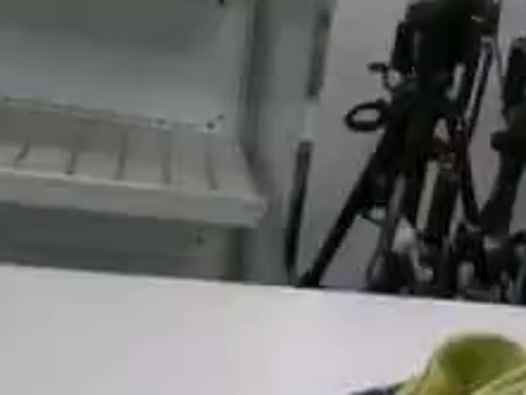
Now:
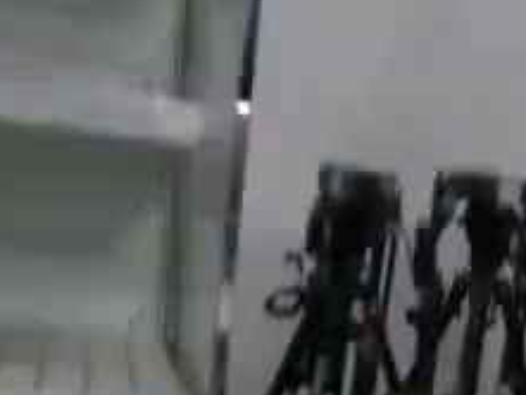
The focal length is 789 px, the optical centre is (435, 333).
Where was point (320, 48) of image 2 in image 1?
out of view
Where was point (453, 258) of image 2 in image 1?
out of view
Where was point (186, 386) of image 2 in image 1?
[264, 193]
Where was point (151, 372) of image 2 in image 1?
[229, 175]
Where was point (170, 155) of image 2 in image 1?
out of view
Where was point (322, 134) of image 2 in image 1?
out of view
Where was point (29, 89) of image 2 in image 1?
out of view
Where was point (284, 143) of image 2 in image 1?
out of view
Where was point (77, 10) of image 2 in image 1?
out of view
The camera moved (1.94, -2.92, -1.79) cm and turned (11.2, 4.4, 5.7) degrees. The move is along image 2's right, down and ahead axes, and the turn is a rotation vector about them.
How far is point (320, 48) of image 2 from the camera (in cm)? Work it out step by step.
In image 1: out of view, so can't triangulate
Estimated depth ~ 157.2 cm
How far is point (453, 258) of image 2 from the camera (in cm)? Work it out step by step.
In image 1: out of view, so can't triangulate
Estimated depth ~ 143.4 cm
